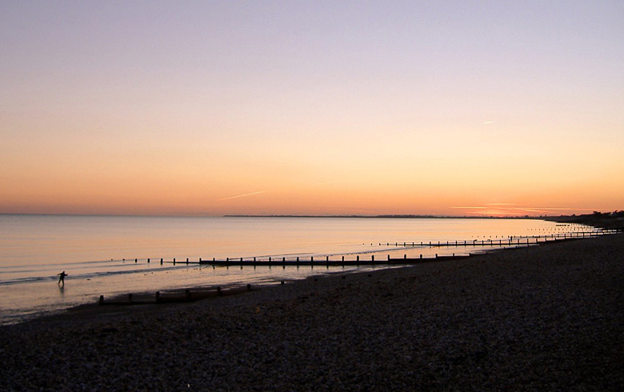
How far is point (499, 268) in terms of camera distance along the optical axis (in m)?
34.0

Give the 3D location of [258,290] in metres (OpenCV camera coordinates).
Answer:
(-4.05, 7.21, 35.59)

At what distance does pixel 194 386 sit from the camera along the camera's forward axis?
12.6 m

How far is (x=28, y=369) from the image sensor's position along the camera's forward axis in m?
14.1

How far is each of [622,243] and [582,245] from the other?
12.6 ft

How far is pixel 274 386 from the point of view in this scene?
40.4ft

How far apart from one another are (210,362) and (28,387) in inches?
191

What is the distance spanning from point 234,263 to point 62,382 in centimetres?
4744

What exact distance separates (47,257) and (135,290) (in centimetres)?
4134

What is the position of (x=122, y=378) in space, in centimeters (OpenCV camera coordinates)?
(-533, 513, 1312)

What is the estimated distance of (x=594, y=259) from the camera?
36219 millimetres

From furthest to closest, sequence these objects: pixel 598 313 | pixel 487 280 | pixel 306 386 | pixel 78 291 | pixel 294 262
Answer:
pixel 294 262
pixel 78 291
pixel 487 280
pixel 598 313
pixel 306 386

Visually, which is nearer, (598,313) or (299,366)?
(299,366)

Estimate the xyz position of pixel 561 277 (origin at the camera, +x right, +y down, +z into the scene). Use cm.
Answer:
(1456, 475, 2734)

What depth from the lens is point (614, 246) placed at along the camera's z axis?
47562mm

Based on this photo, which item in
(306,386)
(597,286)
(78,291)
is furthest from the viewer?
(78,291)

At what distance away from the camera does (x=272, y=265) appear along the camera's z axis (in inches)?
2315

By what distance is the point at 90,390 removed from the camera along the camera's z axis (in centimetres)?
1228

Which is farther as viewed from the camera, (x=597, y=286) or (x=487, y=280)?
(x=487, y=280)

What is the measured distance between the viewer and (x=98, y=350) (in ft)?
51.6

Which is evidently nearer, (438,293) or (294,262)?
(438,293)

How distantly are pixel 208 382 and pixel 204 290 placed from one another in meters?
26.0

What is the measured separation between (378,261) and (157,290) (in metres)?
29.0
